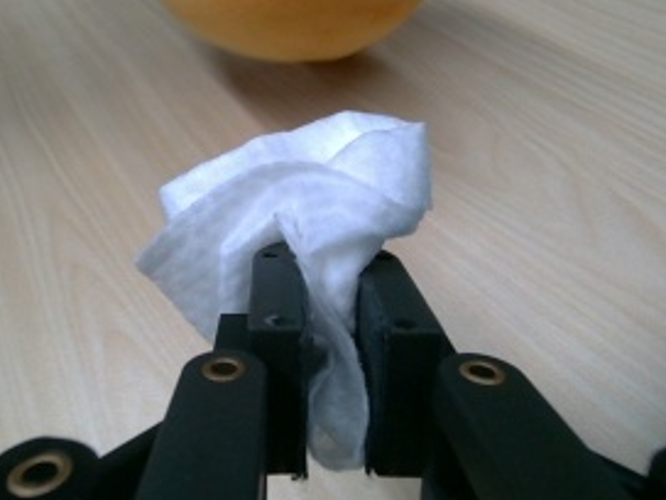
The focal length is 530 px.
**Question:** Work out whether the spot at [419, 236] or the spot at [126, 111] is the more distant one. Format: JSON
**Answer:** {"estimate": "spot at [126, 111]"}

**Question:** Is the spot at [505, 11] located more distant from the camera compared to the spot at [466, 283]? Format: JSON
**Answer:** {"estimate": true}

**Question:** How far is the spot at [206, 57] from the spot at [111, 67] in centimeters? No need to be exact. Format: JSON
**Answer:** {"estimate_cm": 7}

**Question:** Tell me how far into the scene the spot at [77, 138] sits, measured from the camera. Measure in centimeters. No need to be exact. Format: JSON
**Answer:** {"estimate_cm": 28}

